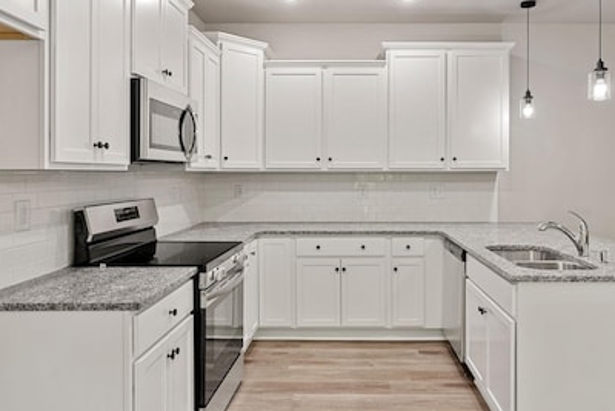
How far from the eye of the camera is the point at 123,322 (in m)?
1.94

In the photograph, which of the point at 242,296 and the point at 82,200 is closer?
the point at 82,200

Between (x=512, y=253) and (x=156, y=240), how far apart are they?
234 centimetres

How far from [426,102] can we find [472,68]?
476 millimetres

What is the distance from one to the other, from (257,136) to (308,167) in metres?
0.51

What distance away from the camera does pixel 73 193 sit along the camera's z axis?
2.64m

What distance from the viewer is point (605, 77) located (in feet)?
9.37

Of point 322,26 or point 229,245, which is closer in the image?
point 229,245

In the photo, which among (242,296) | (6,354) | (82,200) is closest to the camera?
(6,354)

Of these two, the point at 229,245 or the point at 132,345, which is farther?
the point at 229,245

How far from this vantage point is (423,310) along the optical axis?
14.0ft

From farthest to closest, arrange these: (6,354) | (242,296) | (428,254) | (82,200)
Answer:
1. (428,254)
2. (242,296)
3. (82,200)
4. (6,354)

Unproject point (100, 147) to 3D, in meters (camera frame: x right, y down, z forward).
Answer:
(-0.89, -0.25, 2.28)

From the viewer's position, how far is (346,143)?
177 inches

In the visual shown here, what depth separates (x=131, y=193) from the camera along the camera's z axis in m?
3.34

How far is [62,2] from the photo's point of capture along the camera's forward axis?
195cm

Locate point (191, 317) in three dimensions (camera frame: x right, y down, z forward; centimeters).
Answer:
(-55, 53, 259)

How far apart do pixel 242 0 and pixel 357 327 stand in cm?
277

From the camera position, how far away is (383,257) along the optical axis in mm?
4246

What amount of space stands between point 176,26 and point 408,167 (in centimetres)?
225

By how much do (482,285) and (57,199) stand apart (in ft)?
7.59

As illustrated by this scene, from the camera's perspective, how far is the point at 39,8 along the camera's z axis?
1.83 m

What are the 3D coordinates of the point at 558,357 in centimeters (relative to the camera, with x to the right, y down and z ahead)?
(114, 68, 244)
